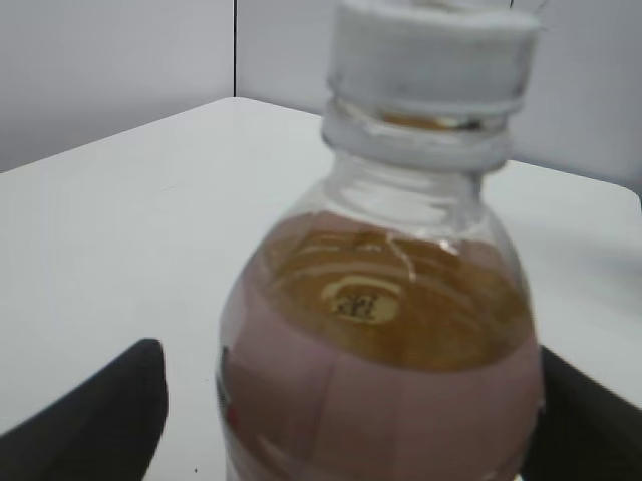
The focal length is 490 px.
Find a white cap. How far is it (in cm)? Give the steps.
Location: (411, 59)
Endpoints: (333, 49), (529, 69)
Apparent size = √((529 − 333)² + (69 − 49)²) = 197 px
Actual size ≈ 24.1 cm
Distance = focal length × actual size / apparent size = 490 × 24.1 / 197 = 59.9 cm
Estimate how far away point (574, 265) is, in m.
0.41
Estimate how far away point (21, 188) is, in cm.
42.1
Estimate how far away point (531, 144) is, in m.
0.60
